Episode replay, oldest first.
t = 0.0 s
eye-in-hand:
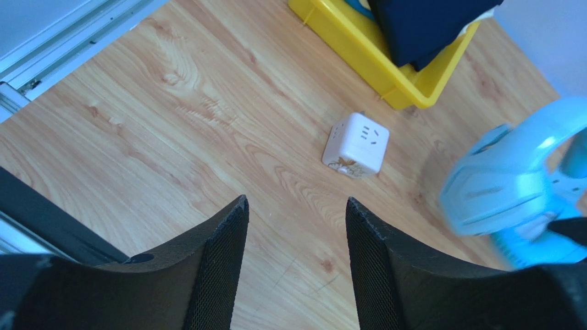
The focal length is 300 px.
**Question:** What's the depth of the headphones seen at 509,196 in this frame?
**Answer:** 305 mm

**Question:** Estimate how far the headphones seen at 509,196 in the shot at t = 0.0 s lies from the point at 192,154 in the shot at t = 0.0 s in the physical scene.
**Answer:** 338 mm

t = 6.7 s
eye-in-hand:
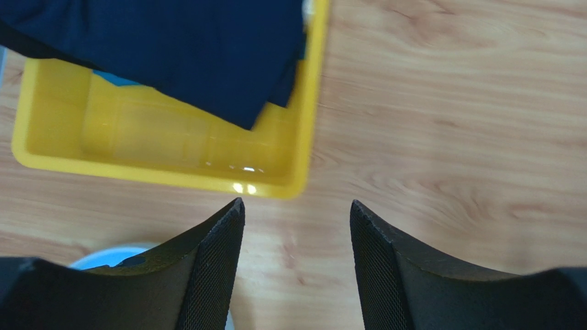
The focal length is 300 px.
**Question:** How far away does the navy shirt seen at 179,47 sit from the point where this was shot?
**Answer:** 264 mm

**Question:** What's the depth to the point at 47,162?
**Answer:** 256 mm

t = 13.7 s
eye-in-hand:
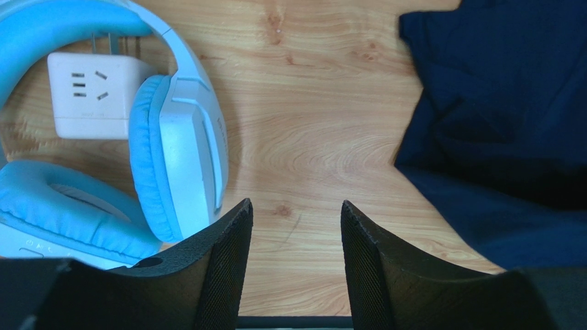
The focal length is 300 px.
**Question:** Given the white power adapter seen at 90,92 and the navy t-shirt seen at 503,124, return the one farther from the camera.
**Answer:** the navy t-shirt

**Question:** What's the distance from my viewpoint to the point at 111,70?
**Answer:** 199 mm

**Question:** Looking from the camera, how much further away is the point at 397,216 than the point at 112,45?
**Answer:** 96 mm

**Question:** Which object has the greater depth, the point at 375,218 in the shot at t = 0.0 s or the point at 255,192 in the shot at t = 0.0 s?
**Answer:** the point at 255,192 in the shot at t = 0.0 s

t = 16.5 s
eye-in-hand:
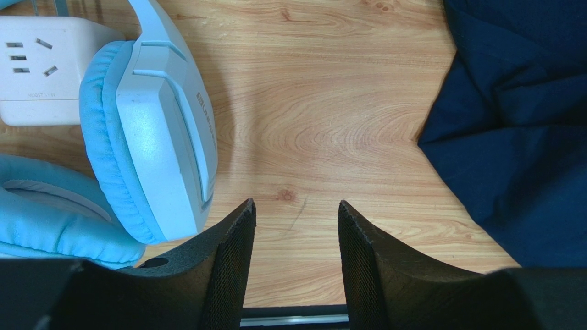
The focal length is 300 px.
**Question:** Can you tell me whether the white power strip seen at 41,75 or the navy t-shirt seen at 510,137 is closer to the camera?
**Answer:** the white power strip

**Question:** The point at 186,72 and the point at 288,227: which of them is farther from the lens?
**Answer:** the point at 288,227

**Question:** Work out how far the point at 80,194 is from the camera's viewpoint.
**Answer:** 208 mm

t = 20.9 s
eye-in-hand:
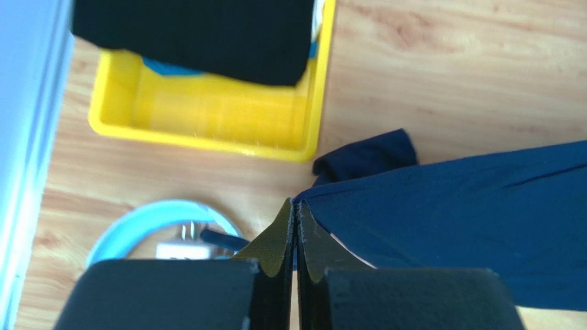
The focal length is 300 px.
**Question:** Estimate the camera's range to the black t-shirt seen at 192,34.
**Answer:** 324 mm

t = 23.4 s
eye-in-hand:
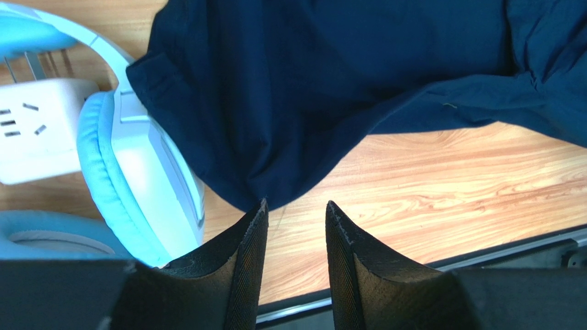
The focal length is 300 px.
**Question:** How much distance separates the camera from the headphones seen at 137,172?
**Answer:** 163 mm

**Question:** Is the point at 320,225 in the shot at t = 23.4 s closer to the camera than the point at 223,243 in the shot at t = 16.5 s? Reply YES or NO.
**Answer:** NO

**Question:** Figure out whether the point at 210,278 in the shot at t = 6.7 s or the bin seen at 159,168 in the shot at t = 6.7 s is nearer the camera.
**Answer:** the point at 210,278 in the shot at t = 6.7 s

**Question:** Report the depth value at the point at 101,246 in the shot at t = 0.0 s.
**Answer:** 280 mm

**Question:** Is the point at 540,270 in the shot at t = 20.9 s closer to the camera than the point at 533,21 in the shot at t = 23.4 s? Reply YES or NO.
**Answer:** NO

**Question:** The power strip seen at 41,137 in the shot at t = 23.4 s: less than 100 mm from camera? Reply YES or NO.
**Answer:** NO

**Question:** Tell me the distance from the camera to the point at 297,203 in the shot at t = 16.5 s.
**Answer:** 261 mm

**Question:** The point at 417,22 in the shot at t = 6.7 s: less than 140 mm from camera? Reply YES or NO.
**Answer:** NO

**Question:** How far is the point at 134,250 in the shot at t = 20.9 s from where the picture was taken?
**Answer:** 368 mm

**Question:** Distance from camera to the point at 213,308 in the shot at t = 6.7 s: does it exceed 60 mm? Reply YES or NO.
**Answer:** YES

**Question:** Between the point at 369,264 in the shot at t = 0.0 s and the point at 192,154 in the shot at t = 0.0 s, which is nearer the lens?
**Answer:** the point at 369,264 in the shot at t = 0.0 s

